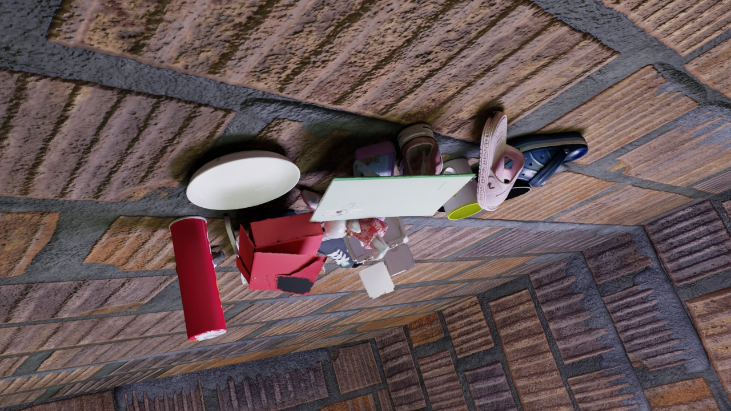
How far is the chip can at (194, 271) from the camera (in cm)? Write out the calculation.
Edge pixels: (186, 216), (207, 339)
Actual size parallel to the image plane ≈ 23.1 cm
Apparent size = √((207 − 186)² + (339 − 216)²) = 125 px
Focal length ≈ 520 px
Depth = focal length × actual size ÷ apparent size = 520 × 23.1 ÷ 125 = 96.1 cm
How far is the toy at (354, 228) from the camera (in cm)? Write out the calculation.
Edge pixels: (305, 203), (386, 242)
Actual size parallel to the image plane ≈ 17.7 cm
Apparent size = √((386 − 305)² + (242 − 203)²) = 90 px
Depth = focal length × actual size ÷ apparent size = 520 × 17.7 ÷ 90 = 102.3 cm
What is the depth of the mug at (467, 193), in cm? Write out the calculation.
Edge pixels: (453, 159), (464, 218)
Actual size parallel to the image plane ≈ 12.6 cm
Apparent size = √((464 − 453)² + (218 − 159)²) = 60 px
Depth = focal length × actual size ÷ apparent size = 520 × 12.6 ÷ 60 = 109.2 cm
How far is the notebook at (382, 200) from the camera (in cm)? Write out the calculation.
Edge pixels: (310, 220), (474, 175)
Actual size parallel to the image plane ≈ 30.0 cm
Apparent size = √((474 − 310)² + (220 − 175)²) = 170 px
Depth = focal length × actual size ÷ apparent size = 520 × 30.0 ÷ 170 = 91.8 cm
